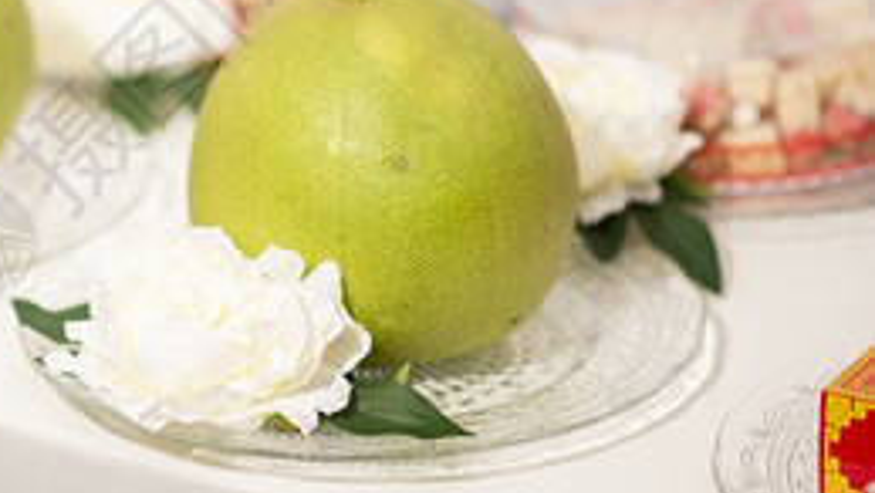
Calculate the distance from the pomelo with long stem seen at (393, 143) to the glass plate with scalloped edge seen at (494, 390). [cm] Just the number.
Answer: 11.6
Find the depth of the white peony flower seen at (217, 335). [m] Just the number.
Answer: 1.083
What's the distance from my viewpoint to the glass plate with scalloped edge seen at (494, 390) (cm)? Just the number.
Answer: 114.7
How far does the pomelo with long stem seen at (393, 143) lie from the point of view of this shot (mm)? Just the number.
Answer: 1096
